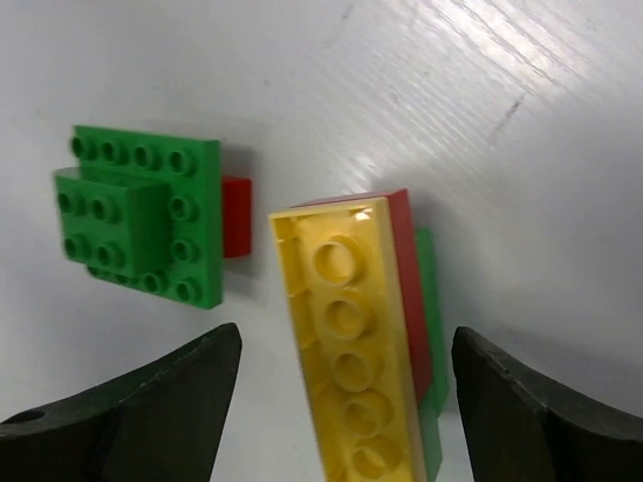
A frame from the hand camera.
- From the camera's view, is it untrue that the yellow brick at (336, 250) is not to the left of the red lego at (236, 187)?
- No.
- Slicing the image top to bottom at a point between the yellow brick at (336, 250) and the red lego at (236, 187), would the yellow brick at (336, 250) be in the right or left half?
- Right.
